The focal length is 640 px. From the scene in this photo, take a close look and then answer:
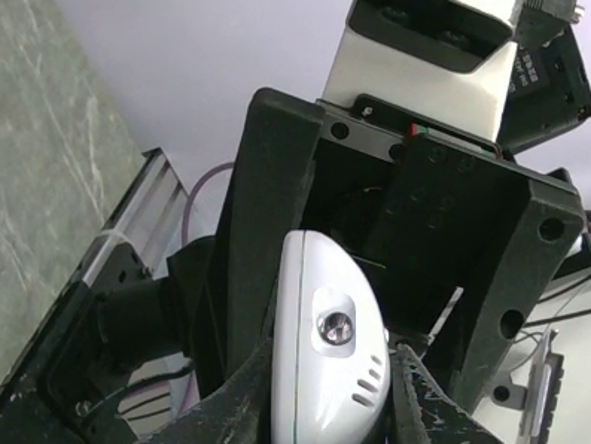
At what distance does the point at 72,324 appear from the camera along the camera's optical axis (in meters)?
0.496

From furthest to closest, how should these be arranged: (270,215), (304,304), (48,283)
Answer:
(48,283)
(270,215)
(304,304)

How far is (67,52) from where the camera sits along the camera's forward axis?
654 millimetres

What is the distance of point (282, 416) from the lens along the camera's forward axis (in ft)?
0.322

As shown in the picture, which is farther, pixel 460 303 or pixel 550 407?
pixel 550 407

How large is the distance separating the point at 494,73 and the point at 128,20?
1.863 ft

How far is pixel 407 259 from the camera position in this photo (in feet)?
0.711

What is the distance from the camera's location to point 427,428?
0.090 m

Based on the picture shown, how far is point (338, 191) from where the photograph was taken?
211mm

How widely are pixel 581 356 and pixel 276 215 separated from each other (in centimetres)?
95.3

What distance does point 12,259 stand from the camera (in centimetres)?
47.1

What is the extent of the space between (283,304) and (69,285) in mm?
457

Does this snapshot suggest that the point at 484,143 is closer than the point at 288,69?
Yes

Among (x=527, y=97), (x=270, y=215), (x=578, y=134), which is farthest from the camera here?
(x=578, y=134)

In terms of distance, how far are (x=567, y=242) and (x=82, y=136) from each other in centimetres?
51.9

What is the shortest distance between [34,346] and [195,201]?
14.49 inches

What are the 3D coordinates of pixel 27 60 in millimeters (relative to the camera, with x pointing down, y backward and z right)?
(-134, -582, -223)

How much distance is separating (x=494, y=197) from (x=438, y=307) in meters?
0.047

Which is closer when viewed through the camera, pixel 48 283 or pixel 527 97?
pixel 527 97

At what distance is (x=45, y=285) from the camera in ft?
1.626

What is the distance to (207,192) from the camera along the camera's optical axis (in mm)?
801

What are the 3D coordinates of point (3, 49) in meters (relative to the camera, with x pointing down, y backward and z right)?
(-0.135, -0.554, -0.230)

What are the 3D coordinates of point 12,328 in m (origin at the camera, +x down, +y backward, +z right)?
(0.072, -0.446, -0.187)
